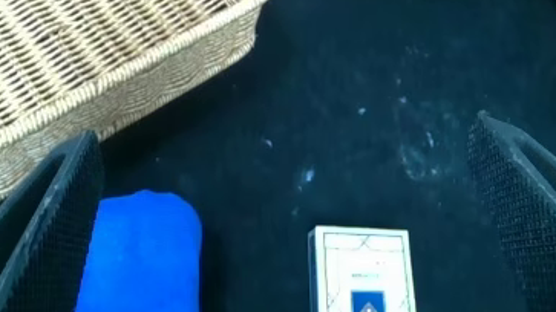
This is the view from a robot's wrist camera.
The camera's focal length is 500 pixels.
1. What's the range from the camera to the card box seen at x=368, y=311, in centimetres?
approx. 29.2 centimetres
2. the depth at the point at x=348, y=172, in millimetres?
approx. 342 millimetres
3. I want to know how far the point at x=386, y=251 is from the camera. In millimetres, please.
approx. 309 millimetres
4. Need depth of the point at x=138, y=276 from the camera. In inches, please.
approx. 9.4 inches
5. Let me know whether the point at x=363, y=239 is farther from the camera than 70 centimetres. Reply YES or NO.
NO
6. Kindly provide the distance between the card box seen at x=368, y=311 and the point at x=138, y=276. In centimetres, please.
approx. 13.6 centimetres
